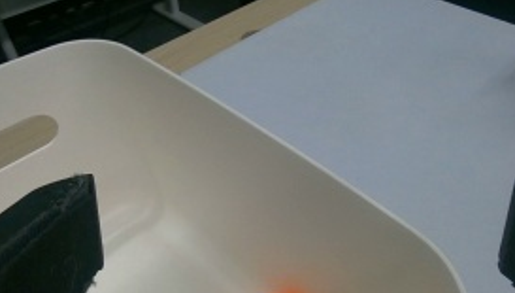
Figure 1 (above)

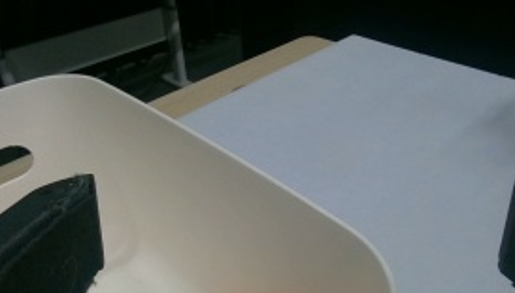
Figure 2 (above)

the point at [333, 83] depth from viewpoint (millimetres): 595
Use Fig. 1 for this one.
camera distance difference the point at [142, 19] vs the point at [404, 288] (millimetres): 1846
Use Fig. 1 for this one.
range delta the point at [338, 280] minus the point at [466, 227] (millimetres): -132
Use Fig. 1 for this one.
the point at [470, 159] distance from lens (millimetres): 395
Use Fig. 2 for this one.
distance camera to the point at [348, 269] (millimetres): 156
